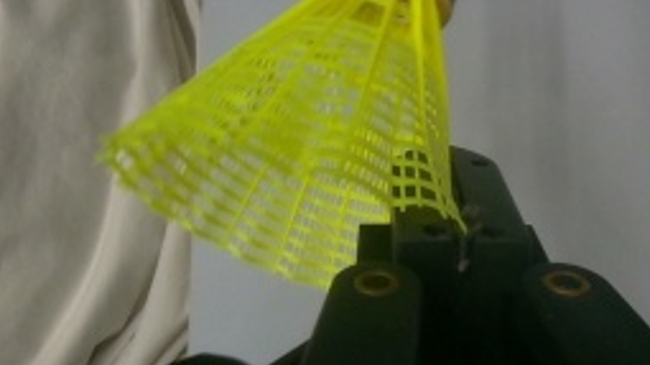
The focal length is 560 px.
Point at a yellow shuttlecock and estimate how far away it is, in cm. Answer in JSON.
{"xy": [291, 146], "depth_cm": 8.4}
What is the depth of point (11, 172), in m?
0.24
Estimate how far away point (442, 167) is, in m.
0.09
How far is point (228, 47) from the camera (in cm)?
23.5
